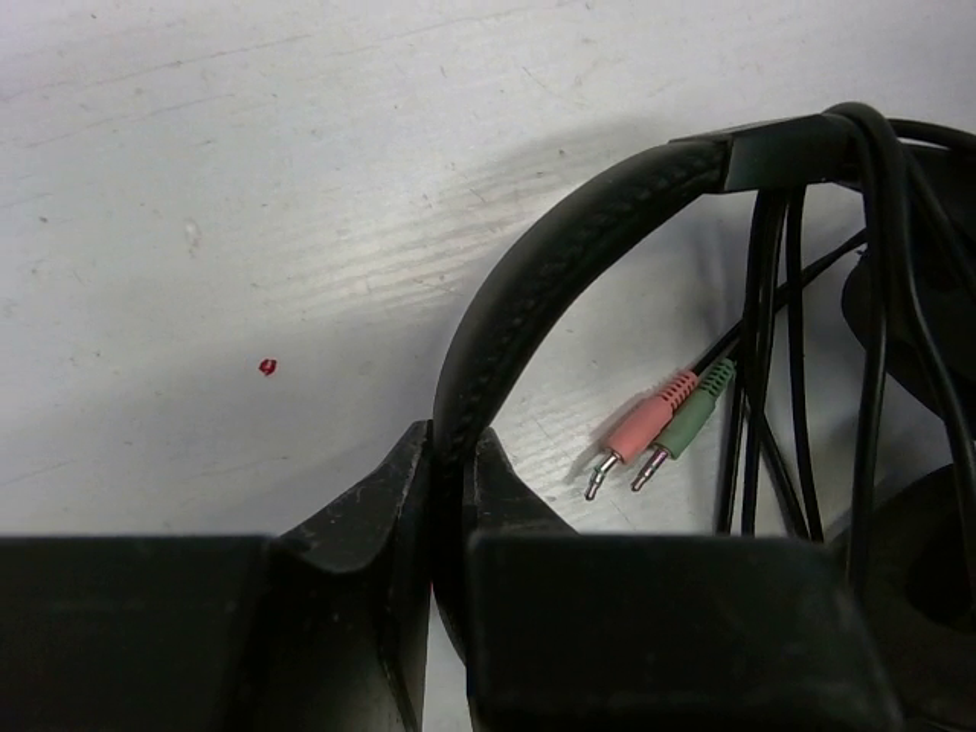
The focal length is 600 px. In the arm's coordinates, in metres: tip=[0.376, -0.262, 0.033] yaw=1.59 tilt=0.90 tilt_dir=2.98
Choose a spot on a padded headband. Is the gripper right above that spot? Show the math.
Padded headband: at (534, 260)
Spot straight below the gripper: (455, 438)
Error right in the picture: about 0.008 m
Error up in the picture: about 0.037 m
Picture right, in the arm's axes = (cos(yaw), sin(yaw)) = (cos(1.59), sin(1.59)) = (-0.019, 1.000)
Picture up, in the arm's axes = (-sin(yaw), cos(yaw)) = (-1.000, -0.019)
Move = error right * picture right + error up * picture up = 0.008 * (-0.019, 1.000) + 0.037 * (-1.000, -0.019) = (-0.037, 0.007) m
Goal = tip + move = (0.376, -0.262) + (-0.037, 0.007) = (0.339, -0.255) m
Distance to move = sqrt((-0.037)^2 + 0.007^2) = 0.038 m
Lined up (within 0.02 m)? 0.038 >= 0.02, so no
